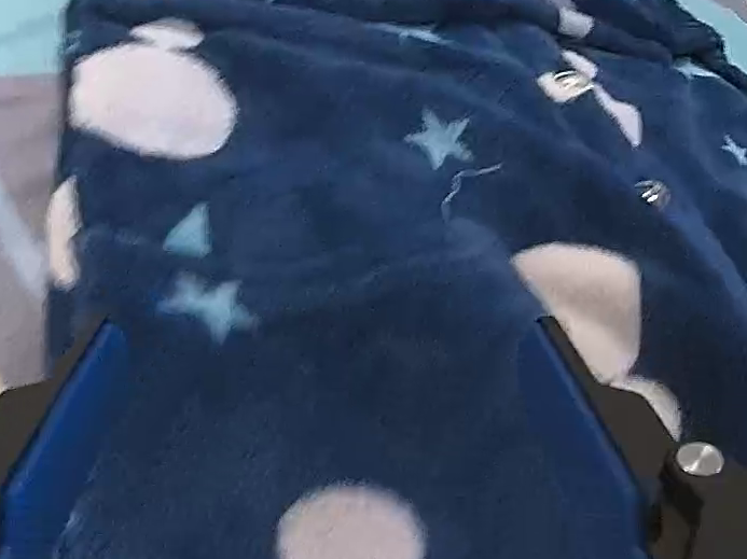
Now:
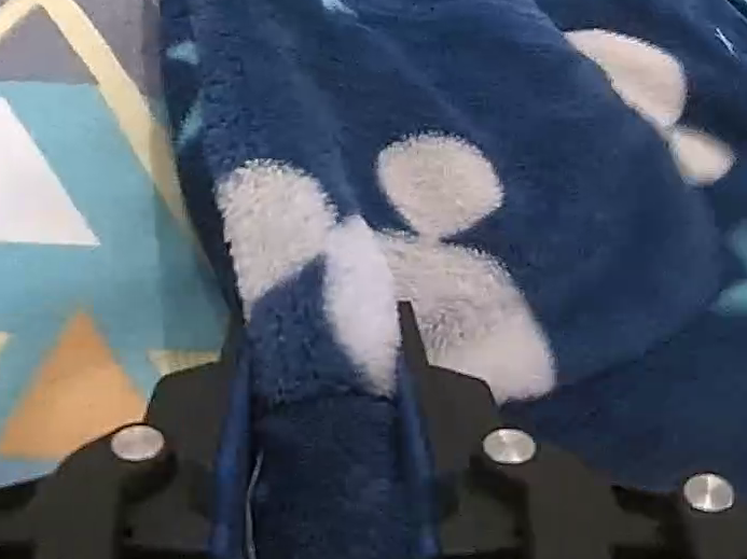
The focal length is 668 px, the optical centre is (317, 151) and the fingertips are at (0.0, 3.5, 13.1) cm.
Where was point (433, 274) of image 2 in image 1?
out of view
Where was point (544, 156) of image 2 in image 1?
[474, 487]
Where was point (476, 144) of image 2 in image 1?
[392, 484]
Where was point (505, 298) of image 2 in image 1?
out of view
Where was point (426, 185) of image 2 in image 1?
[334, 547]
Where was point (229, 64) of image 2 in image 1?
[97, 457]
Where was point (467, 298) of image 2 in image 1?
out of view
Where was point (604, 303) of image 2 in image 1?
out of view
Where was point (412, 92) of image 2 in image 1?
[319, 422]
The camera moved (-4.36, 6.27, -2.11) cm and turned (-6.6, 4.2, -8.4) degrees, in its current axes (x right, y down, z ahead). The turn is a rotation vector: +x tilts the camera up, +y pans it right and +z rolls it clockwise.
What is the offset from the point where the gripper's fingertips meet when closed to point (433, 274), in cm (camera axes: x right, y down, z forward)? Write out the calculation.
Same point in image 1: out of view, so can't triangulate
Estimated depth ≈ 13.7 cm
Right of the camera = (x - centre x) * depth / focal length = (433 - 317) * 13.7 / 668 = 2.4 cm
Down from the camera = (y - centre y) * depth / focal length = (274 - 151) * 13.7 / 668 = 2.5 cm
Offset = (right, down, depth) - fingertips = (2.4, 2.5, 13.7) - (0.0, 3.5, 13.1) = (2.4, -1.0, 0.6) cm
Between the fingers? maybe
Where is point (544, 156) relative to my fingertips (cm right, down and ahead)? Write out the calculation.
Same point in image 1: (474, 487)
Lens distortion: too large to triangulate
Estimated depth ≈ 16.9 cm
Right of the camera ≈ 6.0 cm
Down from the camera ≈ 0.1 cm
Offset = (right, down, depth) - fingertips = (6.0, 0.1, 16.9) - (0.0, 3.5, 13.1) = (6.0, -3.4, 3.8) cm
Between the fingers? no
